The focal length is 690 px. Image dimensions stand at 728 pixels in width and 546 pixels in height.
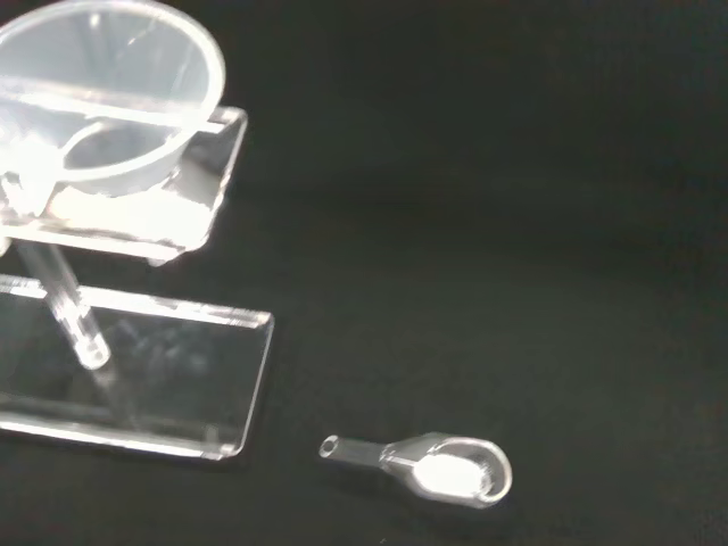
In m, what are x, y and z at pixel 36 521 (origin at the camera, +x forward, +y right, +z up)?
(0.370, -0.174, -0.131)

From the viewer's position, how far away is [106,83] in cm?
28.9

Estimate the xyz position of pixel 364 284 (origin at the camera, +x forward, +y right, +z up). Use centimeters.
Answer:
(47.5, -0.2, -0.7)

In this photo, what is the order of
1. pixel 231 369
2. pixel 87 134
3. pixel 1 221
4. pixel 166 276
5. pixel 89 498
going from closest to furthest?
1. pixel 1 221
2. pixel 87 134
3. pixel 89 498
4. pixel 231 369
5. pixel 166 276

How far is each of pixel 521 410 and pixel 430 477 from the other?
0.076 metres

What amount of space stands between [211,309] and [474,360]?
0.174 metres

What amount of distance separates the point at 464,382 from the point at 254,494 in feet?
0.471

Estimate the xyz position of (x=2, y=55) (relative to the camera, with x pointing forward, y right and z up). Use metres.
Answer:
(0.268, -0.139, 0.084)

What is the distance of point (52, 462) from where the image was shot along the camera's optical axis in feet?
1.275

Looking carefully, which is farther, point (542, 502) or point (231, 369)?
point (231, 369)

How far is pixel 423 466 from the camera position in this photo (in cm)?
39.3

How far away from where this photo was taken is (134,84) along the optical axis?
0.937 feet

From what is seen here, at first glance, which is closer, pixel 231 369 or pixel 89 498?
pixel 89 498

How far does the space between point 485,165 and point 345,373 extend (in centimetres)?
21.9

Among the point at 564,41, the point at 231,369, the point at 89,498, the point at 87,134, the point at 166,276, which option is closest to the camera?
the point at 87,134

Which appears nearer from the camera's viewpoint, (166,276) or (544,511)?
(544,511)

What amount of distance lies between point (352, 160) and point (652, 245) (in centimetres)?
23.4

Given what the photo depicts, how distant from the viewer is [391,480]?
39.6cm

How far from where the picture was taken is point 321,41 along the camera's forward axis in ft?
2.081

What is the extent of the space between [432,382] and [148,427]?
17.1cm

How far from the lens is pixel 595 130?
0.586 metres

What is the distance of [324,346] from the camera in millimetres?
445

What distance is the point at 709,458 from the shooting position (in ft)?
1.371
